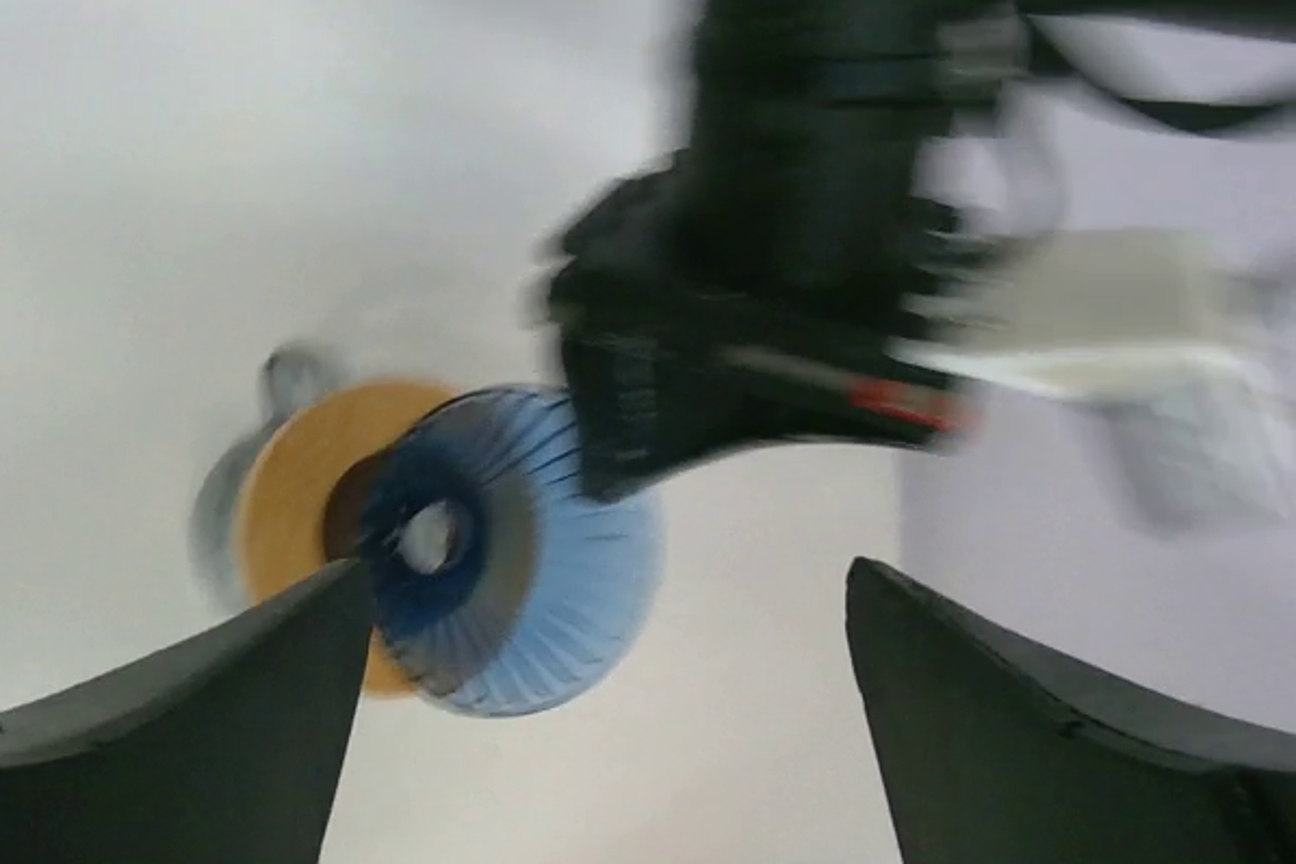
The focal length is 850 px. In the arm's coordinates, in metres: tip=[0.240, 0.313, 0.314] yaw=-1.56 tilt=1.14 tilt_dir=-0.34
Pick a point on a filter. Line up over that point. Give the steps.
Filter: pixel (555, 585)
Going straight down, the gripper lands at: (223, 589)
Gap right in the image ≈ 0.071 m
Gap up in the image ≈ 0.001 m
Image right, in the arm's axes = (cos(yaw), sin(yaw)) = (cos(-1.56), sin(-1.56)) = (0.011, -1.000)
Image up, in the arm's axes = (-sin(yaw), cos(yaw)) = (1.000, 0.011)
Move = gap right · image right + gap up · image up = 0.071 · (0.011, -1.000) + 0.001 · (1.000, 0.011) = (0.002, -0.071) m
New position = tip + move = (0.240, 0.313) + (0.002, -0.071) = (0.242, 0.242) m
Distance to move = √(0.002² + (-0.071)²) = 0.071 m
Lined up to begin with (within 0.02 m)? 0.071 ≥ 0.02, so no
